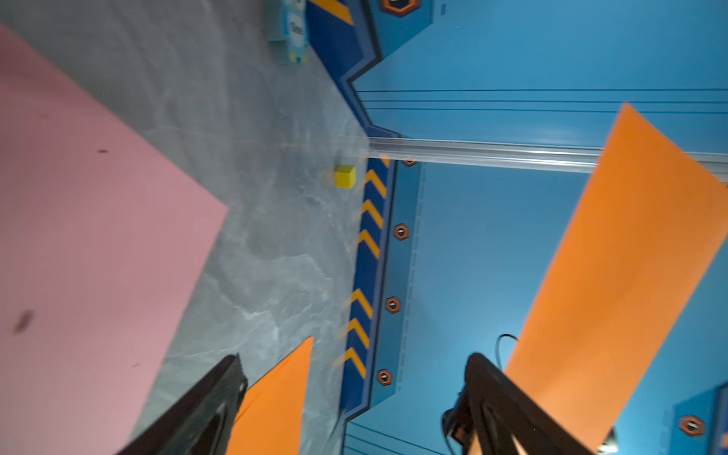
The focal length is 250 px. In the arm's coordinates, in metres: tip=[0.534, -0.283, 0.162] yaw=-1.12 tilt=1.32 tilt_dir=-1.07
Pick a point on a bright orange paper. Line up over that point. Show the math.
Bright orange paper: pixel (266, 430)
Spot straight below the gripper: (87, 301)
Gap right in the image ≈ 0.093 m
Gap up in the image ≈ -0.266 m
Image right, in the arm's axes = (cos(yaw), sin(yaw)) = (cos(-1.12), sin(-1.12)) = (0.436, -0.900)
Image up, in the arm's axes = (-sin(yaw), cos(yaw)) = (0.900, 0.436)
Move = gap right × image right + gap up × image up = 0.093 × (0.436, -0.900) + (-0.266) × (0.900, 0.436) = (-0.199, -0.200) m
New position = tip + move = (0.534, -0.283) + (-0.199, -0.200) = (0.335, -0.483) m
Length of the move = √((-0.199)² + (-0.200)²) = 0.282 m
Lined up before moving (within 0.02 m)? 0.282 ≥ 0.02, so no
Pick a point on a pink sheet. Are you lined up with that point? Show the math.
Pink sheet: pixel (110, 223)
Spot straight below the gripper: (87, 301)
Gap right in the image ≈ 0.020 m
Gap up in the image ≈ 0.032 m
Image right, in the arm's axes = (cos(yaw), sin(yaw)) = (cos(-1.12), sin(-1.12)) = (0.436, -0.900)
Image up, in the arm's axes = (-sin(yaw), cos(yaw)) = (0.900, 0.436)
Move = gap right × image right + gap up × image up = 0.020 × (0.436, -0.900) + 0.032 × (0.900, 0.436) = (0.038, -0.004) m
New position = tip + move = (0.534, -0.283) + (0.038, -0.004) = (0.572, -0.287) m
Length of the move = √(0.038² + (-0.004)²) = 0.038 m
Lined up (within 0.02 m)? 0.038 ≥ 0.02, so no
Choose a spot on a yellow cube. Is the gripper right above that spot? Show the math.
Yellow cube: pixel (345, 173)
Spot straight below the gripper: (87, 301)
Gap right in the image ≈ 0.351 m
Gap up in the image ≈ -0.019 m (measured in the arm's xy plane; from this camera angle, the point appears above the landing spot)
Image right, in the arm's axes = (cos(yaw), sin(yaw)) = (cos(-1.12), sin(-1.12)) = (0.436, -0.900)
Image up, in the arm's axes = (-sin(yaw), cos(yaw)) = (0.900, 0.436)
Move = gap right × image right + gap up × image up = 0.351 × (0.436, -0.900) + (-0.019) × (0.900, 0.436) = (0.136, -0.324) m
New position = tip + move = (0.534, -0.283) + (0.136, -0.324) = (0.670, -0.607) m
Length of the move = √(0.136² + (-0.324)²) = 0.351 m
Lined up (within 0.02 m)? 0.351 ≥ 0.02, so no
